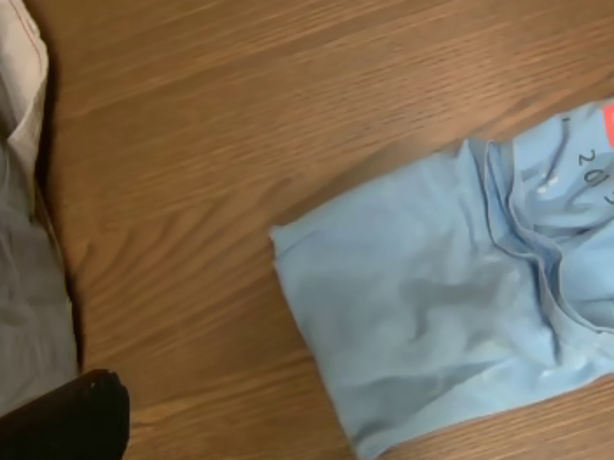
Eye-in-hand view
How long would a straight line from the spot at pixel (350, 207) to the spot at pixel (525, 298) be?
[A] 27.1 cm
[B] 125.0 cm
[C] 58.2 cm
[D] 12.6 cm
D
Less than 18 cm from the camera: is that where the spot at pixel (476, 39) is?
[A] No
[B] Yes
A
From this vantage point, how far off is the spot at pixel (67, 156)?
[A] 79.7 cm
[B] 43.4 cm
B
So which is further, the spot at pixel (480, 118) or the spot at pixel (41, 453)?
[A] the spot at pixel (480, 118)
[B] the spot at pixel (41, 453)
A
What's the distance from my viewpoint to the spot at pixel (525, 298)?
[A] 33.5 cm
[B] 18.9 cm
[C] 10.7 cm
A
